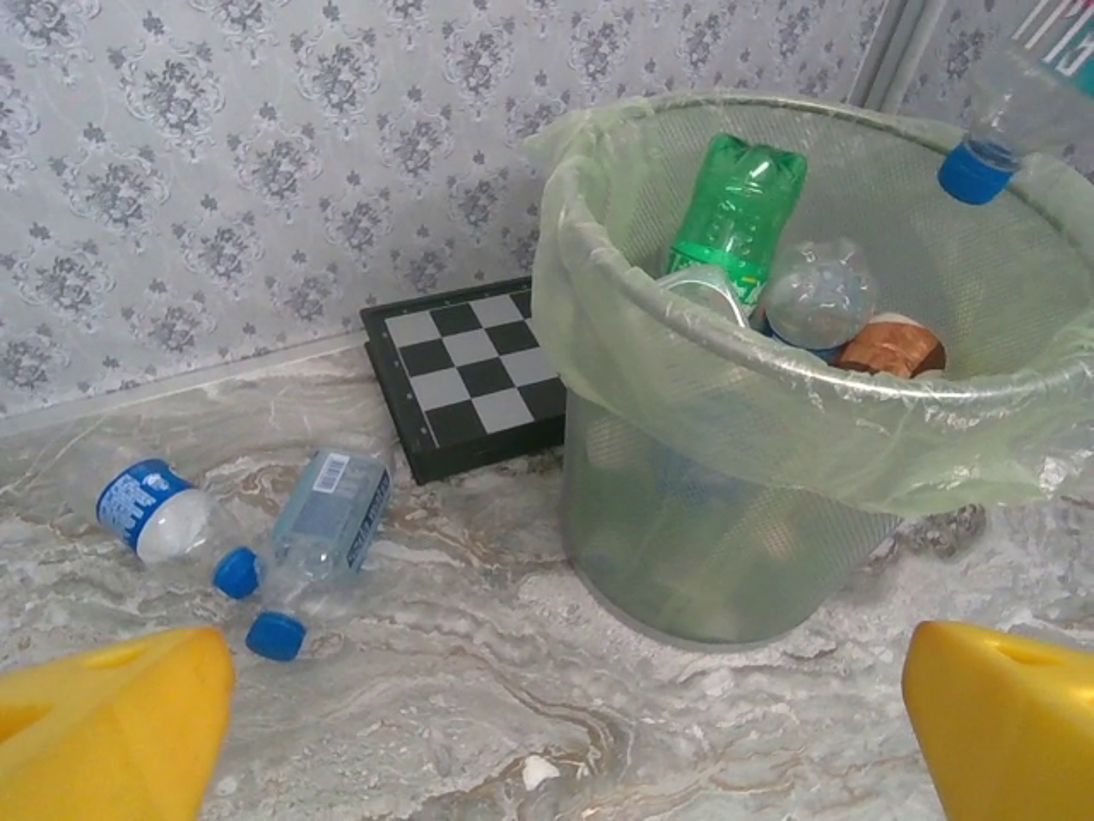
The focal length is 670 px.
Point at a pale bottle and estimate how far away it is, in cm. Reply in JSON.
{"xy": [821, 293], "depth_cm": 37.9}
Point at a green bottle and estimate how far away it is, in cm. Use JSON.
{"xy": [734, 206], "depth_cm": 36.4}
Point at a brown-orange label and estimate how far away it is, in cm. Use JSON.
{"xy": [889, 348], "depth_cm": 39.2}
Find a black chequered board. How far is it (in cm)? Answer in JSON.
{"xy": [470, 368], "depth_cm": 57.5}
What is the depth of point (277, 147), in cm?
52.5
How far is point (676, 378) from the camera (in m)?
0.27
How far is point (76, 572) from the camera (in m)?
0.46
